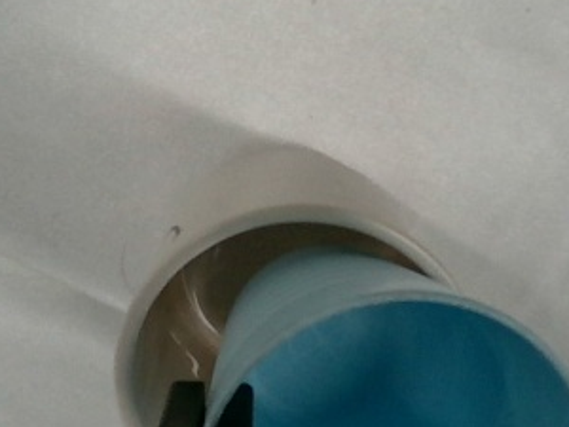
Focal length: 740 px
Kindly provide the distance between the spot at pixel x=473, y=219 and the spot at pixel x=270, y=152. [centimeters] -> 7.9 centimeters
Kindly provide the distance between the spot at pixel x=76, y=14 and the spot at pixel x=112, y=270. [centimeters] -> 9.3 centimeters
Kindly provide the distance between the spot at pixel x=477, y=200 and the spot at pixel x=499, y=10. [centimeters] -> 6.8 centimeters
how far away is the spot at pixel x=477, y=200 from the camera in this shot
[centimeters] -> 27.0 centimeters
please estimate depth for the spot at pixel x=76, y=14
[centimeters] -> 24.3 centimeters
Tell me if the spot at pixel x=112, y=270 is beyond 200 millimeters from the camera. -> Yes
